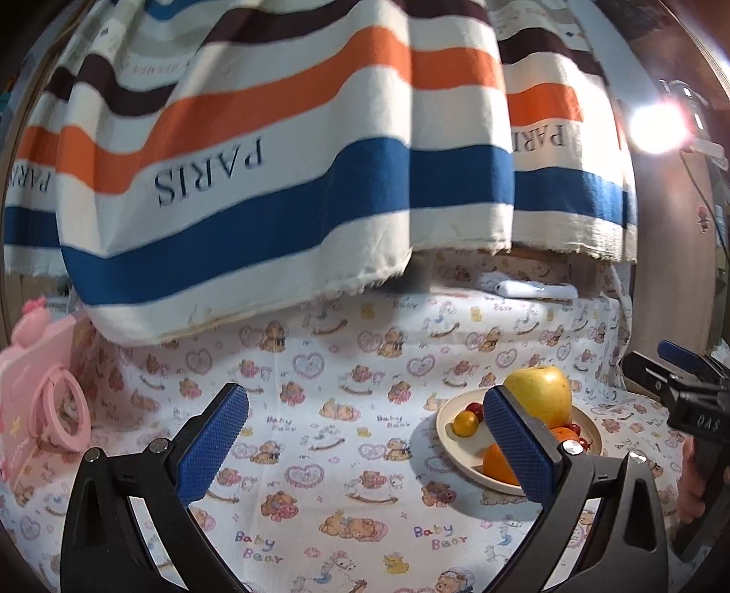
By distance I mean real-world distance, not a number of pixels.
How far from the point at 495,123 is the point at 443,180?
0.299 feet

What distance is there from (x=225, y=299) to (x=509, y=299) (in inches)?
13.11

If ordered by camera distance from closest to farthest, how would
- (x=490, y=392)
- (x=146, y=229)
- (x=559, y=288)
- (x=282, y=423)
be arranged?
(x=490, y=392) → (x=146, y=229) → (x=282, y=423) → (x=559, y=288)

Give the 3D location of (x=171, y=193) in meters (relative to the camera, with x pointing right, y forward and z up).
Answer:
(-0.192, 0.217, 0.111)

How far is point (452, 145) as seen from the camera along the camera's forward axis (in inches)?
9.81

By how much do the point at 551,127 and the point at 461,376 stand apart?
1.231 feet

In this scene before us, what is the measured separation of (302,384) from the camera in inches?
12.24

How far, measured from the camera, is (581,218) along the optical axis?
0.274 metres

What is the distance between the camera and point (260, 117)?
0.225m

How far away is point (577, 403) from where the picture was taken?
0.303m

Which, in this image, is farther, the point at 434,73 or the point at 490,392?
the point at 434,73

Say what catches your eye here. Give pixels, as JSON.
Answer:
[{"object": "pink toy", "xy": [41, 387]}, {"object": "plate", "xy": [444, 422]}]

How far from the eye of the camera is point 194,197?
230 mm

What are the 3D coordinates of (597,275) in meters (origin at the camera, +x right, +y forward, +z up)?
(0.409, 0.362, 0.051)

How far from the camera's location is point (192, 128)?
205 millimetres

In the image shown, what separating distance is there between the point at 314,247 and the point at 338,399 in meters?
0.184

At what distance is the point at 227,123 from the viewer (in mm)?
220
